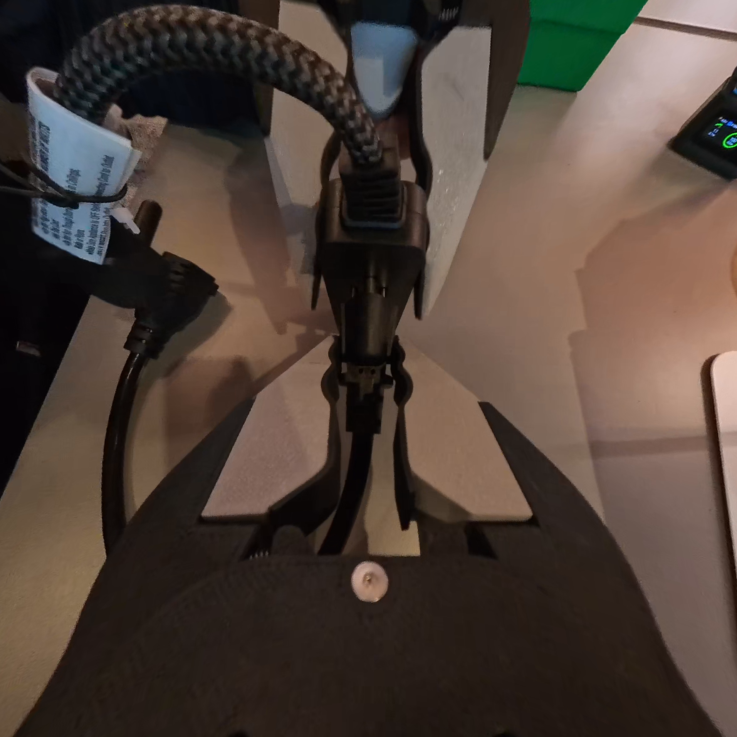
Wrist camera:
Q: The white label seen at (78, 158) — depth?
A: The camera is 7.6 centimeters from the white label seen at (78, 158).
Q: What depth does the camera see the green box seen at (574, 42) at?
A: Its depth is about 30.5 centimeters.
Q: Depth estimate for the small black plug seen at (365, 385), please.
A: The camera is 11.8 centimeters from the small black plug seen at (365, 385).
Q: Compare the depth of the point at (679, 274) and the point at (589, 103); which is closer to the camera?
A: The point at (679, 274), by the look of it.
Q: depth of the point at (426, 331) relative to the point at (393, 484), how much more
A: About 3.9 centimeters.
